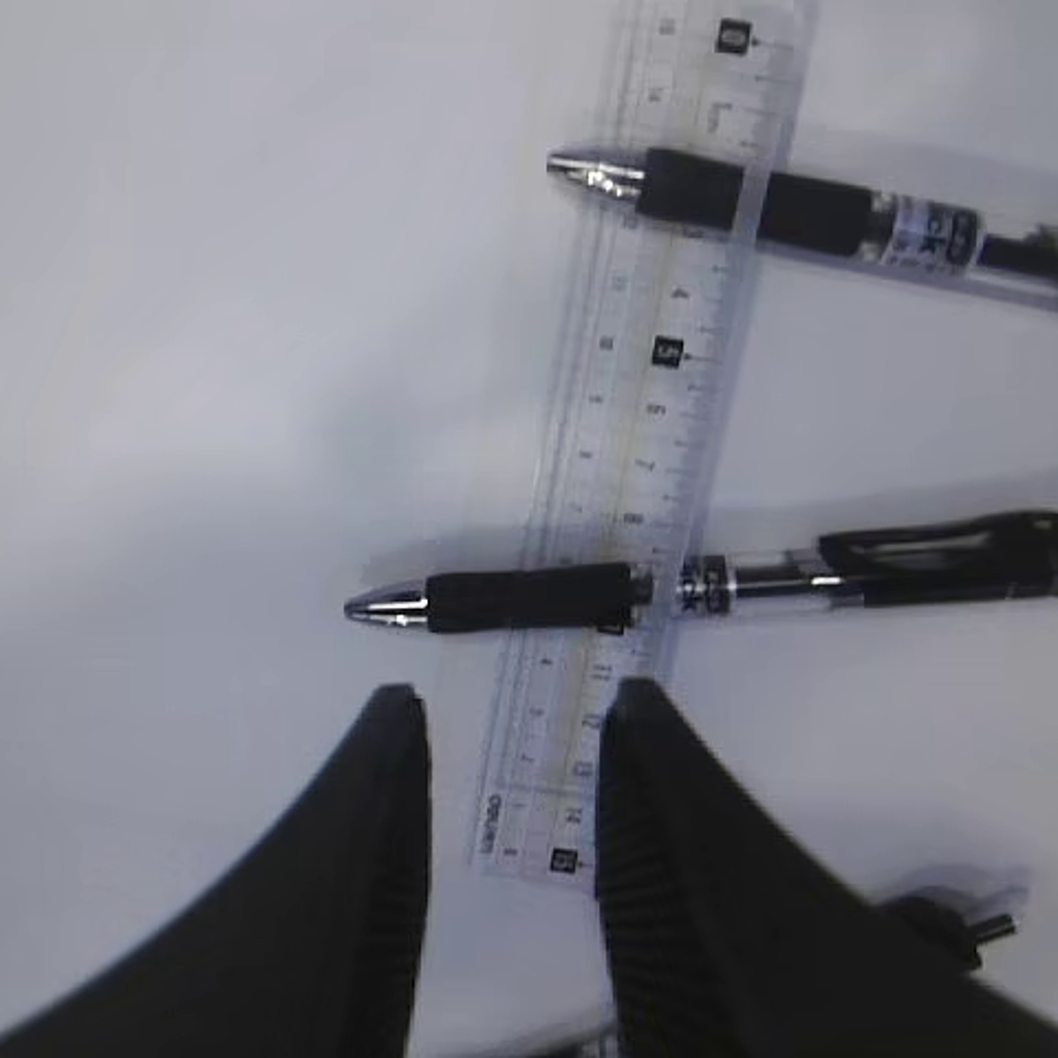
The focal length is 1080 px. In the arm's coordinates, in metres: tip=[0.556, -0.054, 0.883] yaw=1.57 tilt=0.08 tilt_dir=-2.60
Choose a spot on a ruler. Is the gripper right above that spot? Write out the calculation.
Ruler: at (704, 82)
Spot straight below the gripper: (514, 457)
Offset right in the image ~ 0.032 m
Offset up in the image ~ 0.065 m
Image right, in the arm's axes = (cos(yaw), sin(yaw)) = (cos(1.57), sin(1.57)) = (0.001, 1.000)
Image up, in the arm's axes = (-sin(yaw), cos(yaw)) = (-1.000, 0.001)
Move = offset right * image right + offset up * image up = 0.032 * (0.001, 1.000) + 0.065 * (-1.000, 0.001) = (-0.065, 0.032) m
Target = tip + move = (0.556, -0.054) + (-0.065, 0.032) = (0.491, -0.022) m
Distance to move = sqrt((-0.065)**2 + 0.032**2) = 0.072 m
Lined up (within 0.02 m)? 0.072 >= 0.02, so no
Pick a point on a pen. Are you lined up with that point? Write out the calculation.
Pen: at (1019, 552)
Spot straight below the gripper: (514, 457)
Offset right in the image ~ 0.091 m
Offset up in the image ~ -0.014 m
Image right, in the arm's axes = (cos(yaw), sin(yaw)) = (cos(1.57), sin(1.57)) = (0.001, 1.000)
Image up, in the arm's axes = (-sin(yaw), cos(yaw)) = (-1.000, 0.001)
Move = offset right * image right + offset up * image up = 0.091 * (0.001, 1.000) + (-0.014) * (-1.000, 0.001) = (0.014, 0.091) m
Target = tip + move = (0.556, -0.054) + (0.014, 0.091) = (0.570, 0.037) m
Distance to move = sqrt(0.014**2 + 0.091**2) = 0.092 m
Lined up (within 0.02 m)? 0.092 >= 0.02, so no
